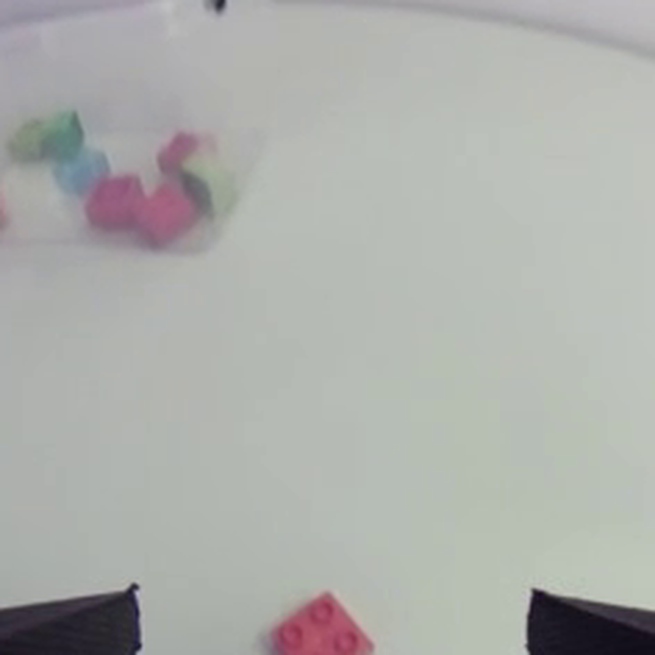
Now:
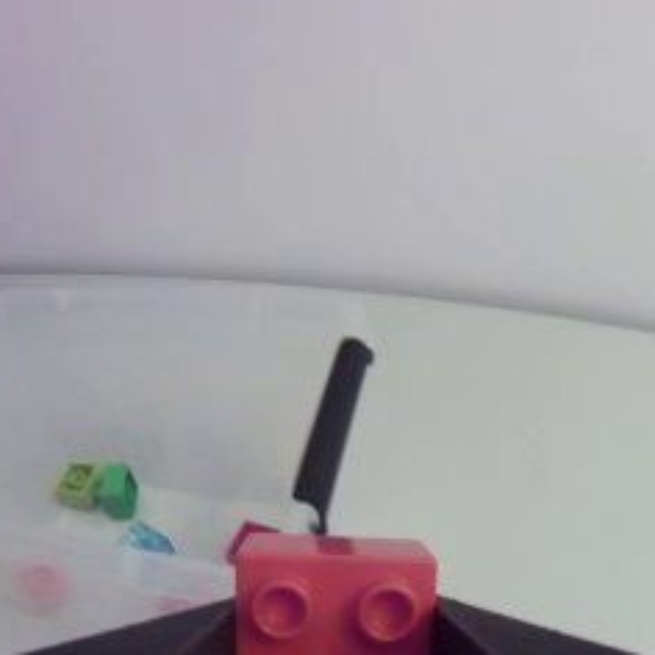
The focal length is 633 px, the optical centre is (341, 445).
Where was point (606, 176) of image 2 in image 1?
out of view
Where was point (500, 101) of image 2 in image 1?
out of view
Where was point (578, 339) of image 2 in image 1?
[522, 37]
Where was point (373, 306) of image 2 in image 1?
[324, 8]
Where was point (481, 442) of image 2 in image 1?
[416, 91]
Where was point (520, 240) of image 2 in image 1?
out of view
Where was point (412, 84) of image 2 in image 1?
out of view
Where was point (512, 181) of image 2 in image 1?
out of view
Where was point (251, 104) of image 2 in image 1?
out of view
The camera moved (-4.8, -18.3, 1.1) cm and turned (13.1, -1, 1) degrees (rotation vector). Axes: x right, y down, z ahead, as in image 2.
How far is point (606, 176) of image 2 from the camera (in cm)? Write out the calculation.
Match in image 1: out of view, so can't triangulate
Estimated depth: about 49.7 cm
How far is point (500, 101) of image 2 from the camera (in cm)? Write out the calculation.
Match in image 1: out of view, so can't triangulate
Estimated depth: about 47.2 cm
